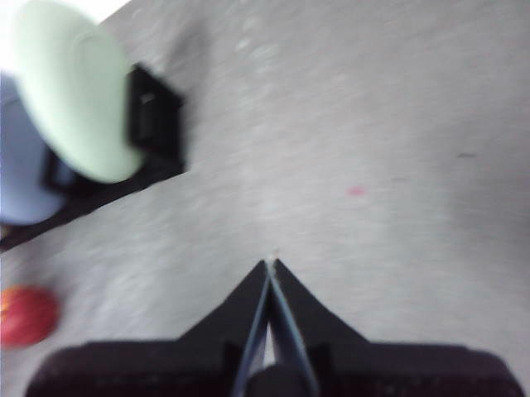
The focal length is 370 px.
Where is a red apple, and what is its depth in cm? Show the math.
Location: (30, 309)
Edge pixels: (29, 286), (29, 344)
Apparent size = 344 − 286 = 58 px
Physical size ≈ 6.8 cm
Depth = focal length × physical size / apparent size = 370 × 6.8 / 58 = 43.4 cm
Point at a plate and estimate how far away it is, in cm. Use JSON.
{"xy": [72, 68], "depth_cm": 36.0}
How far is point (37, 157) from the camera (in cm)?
46.8
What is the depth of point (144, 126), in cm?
42.1
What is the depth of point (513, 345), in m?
0.24
